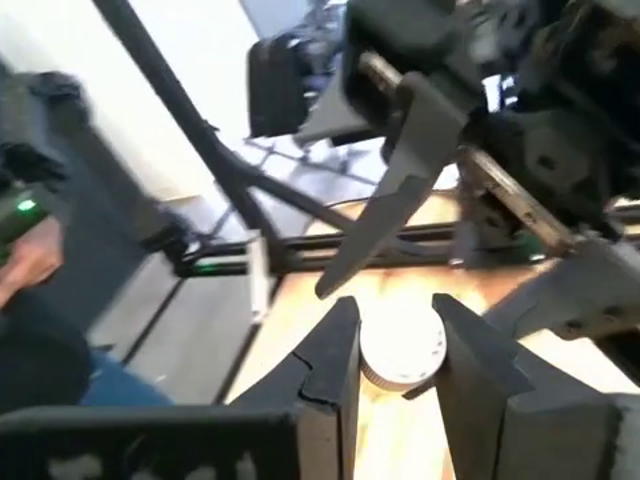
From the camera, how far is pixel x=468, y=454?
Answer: Looks like 0.073 meters.
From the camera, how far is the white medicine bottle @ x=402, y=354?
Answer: Looks like 0.085 meters.
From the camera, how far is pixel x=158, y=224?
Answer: Looks like 0.810 meters.
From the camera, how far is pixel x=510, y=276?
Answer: Looks like 0.562 meters.
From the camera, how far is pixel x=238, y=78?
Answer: Looks like 3.029 meters.
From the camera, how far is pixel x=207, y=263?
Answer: Looks like 0.873 meters.
